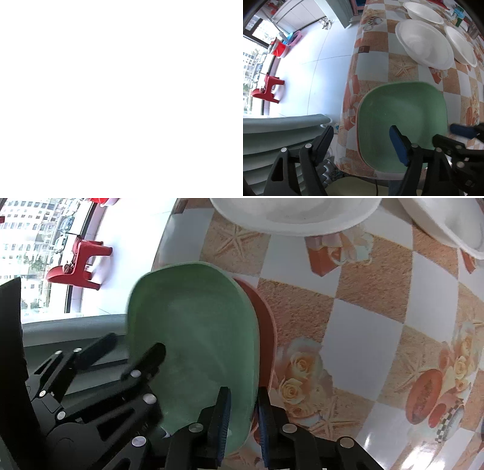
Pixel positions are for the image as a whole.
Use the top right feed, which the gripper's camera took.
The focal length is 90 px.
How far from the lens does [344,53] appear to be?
0.788m

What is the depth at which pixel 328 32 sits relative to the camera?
0.874 m

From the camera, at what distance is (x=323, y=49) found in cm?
85.1

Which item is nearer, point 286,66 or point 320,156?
point 320,156

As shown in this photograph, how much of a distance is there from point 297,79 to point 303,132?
75.8 centimetres

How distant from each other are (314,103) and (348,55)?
555 millimetres

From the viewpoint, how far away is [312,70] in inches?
33.48

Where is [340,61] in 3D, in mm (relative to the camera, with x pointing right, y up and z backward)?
(-198, 382, -787)

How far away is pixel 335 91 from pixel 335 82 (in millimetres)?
78

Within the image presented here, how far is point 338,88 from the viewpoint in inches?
30.03

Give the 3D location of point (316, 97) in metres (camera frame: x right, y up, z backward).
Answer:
(-0.424, 0.047, -0.805)

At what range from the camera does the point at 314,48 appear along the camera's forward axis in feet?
2.916

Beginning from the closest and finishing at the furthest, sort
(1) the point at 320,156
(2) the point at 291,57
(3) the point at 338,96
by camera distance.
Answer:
(1) the point at 320,156 → (3) the point at 338,96 → (2) the point at 291,57

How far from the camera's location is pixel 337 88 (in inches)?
30.09

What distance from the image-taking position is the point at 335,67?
791 mm

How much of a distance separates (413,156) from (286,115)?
131.9 cm

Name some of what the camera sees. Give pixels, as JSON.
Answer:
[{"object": "tablecloth", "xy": [408, 72]}]

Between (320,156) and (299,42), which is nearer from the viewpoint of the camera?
(320,156)
